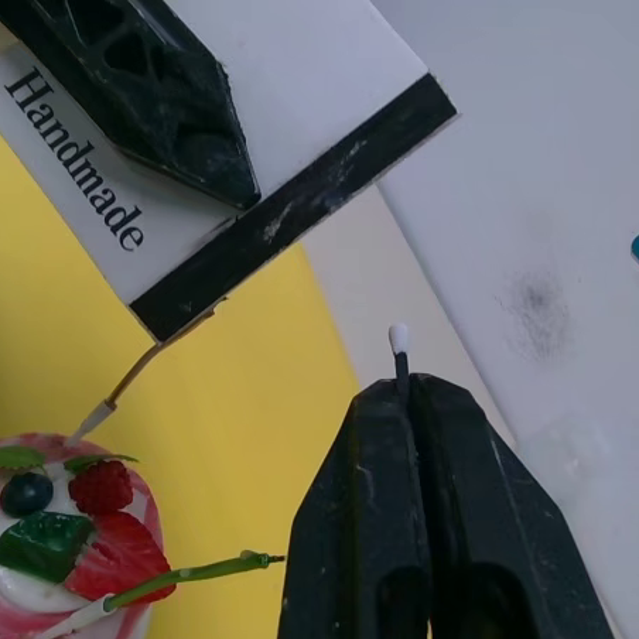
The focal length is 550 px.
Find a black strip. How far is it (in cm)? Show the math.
Pixel: (420, 112)
Edges: (144, 325), (444, 93)
Apparent span = √((444 − 144)² + (325 − 93)²) = 379 px
Real span ≈ 8.3 cm
Distance = focal length × real span / apparent span = 550 × 8.3 / 379 = 12.0 cm
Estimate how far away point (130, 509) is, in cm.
19.9
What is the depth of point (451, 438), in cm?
7.3
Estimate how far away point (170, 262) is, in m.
0.118
